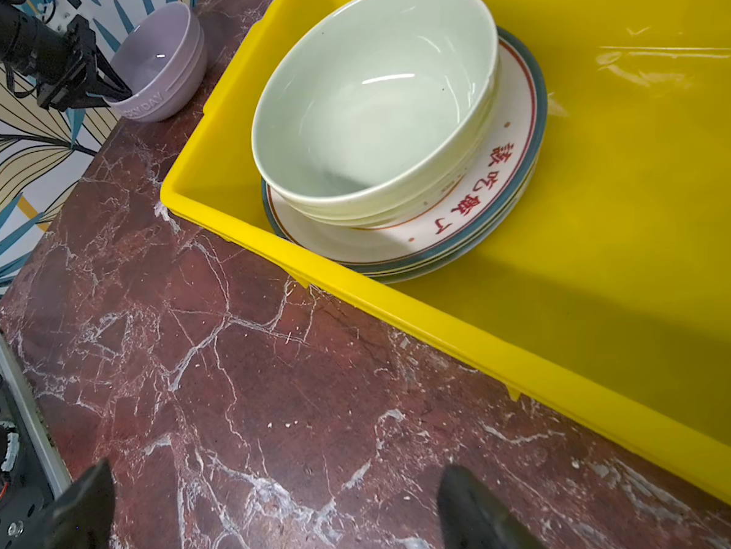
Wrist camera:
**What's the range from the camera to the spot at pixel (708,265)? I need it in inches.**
Depth: 10 inches.

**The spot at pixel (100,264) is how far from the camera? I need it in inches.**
I'd say 18 inches.

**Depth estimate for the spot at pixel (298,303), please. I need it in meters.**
0.33 meters from the camera.

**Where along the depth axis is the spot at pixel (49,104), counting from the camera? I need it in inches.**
About 17 inches.

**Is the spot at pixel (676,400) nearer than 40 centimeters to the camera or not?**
Yes

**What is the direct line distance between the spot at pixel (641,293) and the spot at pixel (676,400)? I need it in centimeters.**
5 centimeters or so.

